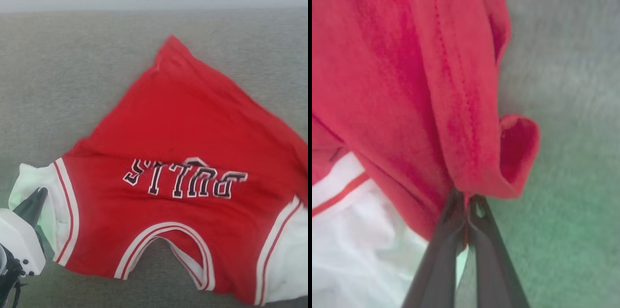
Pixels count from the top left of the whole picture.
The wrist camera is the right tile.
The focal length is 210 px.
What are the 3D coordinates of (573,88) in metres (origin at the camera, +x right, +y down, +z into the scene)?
(0.041, -0.025, 0.081)

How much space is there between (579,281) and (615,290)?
1.6cm

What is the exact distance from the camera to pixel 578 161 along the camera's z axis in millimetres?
87

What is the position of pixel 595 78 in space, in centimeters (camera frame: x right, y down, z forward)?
(4.8, -2.8, 7.9)

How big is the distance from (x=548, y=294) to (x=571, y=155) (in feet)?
0.22

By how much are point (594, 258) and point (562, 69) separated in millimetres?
82

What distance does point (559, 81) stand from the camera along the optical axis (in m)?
0.08

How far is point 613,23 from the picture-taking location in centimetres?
7.4

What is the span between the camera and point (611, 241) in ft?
0.30

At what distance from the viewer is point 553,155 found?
0.291 feet

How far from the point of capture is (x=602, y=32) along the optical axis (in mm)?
75

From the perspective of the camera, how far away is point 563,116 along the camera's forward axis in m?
0.08

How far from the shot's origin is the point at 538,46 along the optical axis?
0.08 metres

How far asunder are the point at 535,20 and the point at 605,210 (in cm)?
8.1
